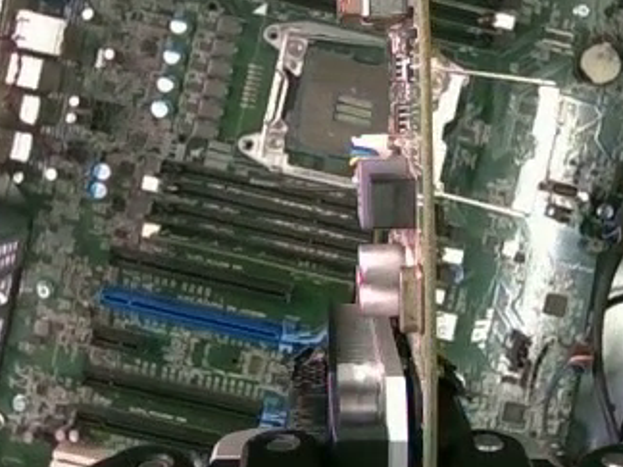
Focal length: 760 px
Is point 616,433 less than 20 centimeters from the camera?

Nope

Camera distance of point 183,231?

Approximately 37.6 centimeters

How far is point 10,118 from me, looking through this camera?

Approximately 35.7 centimeters

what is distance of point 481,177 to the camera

Approximately 37.2 centimeters

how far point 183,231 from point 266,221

Approximately 4.1 centimeters

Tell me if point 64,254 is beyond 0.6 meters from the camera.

Nope

